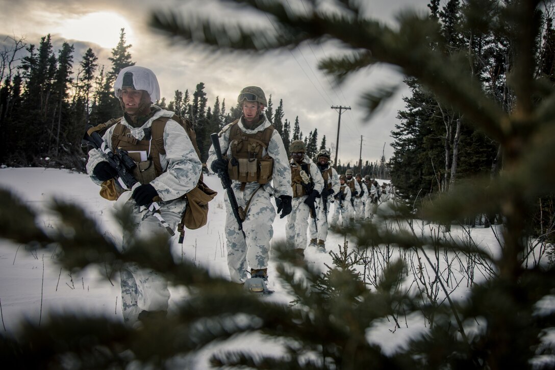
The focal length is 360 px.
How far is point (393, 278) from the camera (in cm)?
108.0
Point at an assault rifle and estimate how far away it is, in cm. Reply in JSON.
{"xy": [122, 169], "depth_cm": 259.8}
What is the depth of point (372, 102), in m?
1.01
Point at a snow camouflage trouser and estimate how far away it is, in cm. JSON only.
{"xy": [147, 279], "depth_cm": 234.4}
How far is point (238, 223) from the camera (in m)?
3.44
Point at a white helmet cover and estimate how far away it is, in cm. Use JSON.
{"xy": [139, 81], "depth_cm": 264.8}
